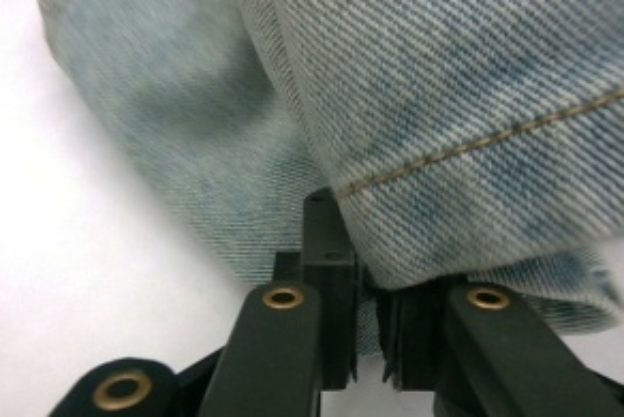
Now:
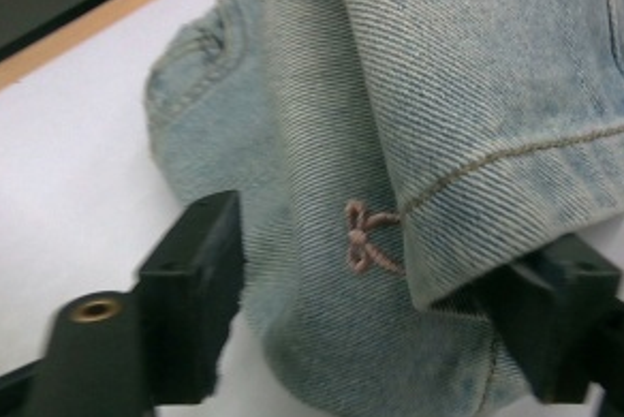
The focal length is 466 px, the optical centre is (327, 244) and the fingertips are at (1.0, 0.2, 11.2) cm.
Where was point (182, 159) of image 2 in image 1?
[91, 68]
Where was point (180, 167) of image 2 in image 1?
[92, 81]
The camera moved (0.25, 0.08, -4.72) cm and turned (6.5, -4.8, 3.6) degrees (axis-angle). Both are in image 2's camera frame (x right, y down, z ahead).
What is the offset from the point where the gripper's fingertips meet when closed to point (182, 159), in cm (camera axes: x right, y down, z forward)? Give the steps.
Same point in image 1: (91, 68)
Lens distortion: small
With the camera's turn undone = (91, 68) rotated by (-6.5, 4.8, -3.6) degrees = (137, 144)
Disparity in x = 137 - 182 = -45 px
Pixels from centre = 137 - 327 = -190 px
Depth = (focal length × move right - pixels from centre × move ahead) / disparity = (466 × 0.25 - (-190) × (-4.72)) / (-45) = (116.5 - 896.8) / (-45) = -780.3 / (-45) = 17.3 cm
Right of the camera = (x - centre x) × depth / focal length = (182 - 327) × 17.3 / 466 = -5.4 cm
Down from the camera = (y - centre y) × depth / focal length = (159 - 244) × 17.3 / 466 = -3.2 cm
Offset = (right, down, depth) - fingertips = (-5.4, -3.2, 17.3) - (1.0, 0.2, 11.2) = (-6.4, -3.4, 6.1) cm
Between the fingers? no
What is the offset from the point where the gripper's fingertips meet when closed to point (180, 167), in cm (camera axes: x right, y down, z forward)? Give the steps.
Same point in image 1: (92, 81)
Lens distortion: small
With the camera's turn undone = (92, 81) rotated by (-6.5, 4.8, -3.6) degrees = (138, 156)
Disparity in x = 138 - 180 = -42 px
Pixels from centre = 138 - 327 = -189 px
Depth = (focal length × move right - pixels from centre × move ahead) / disparity = (466 × 0.25 - (-189) × (-4.72)) / (-42) = (116.5 - 892.08) / (-42) = -775.58 / (-42) = 18.5 cm
Right of the camera = (x - centre x) × depth / focal length = (180 - 327) × 18.5 / 466 = -5.8 cm
Down from the camera = (y - centre y) × depth / focal length = (167 - 244) × 18.5 / 466 = -3.1 cm
Offset = (right, down, depth) - fingertips = (-5.8, -3.1, 18.5) - (1.0, 0.2, 11.2) = (-6.8, -3.3, 7.3) cm
Between the fingers? no
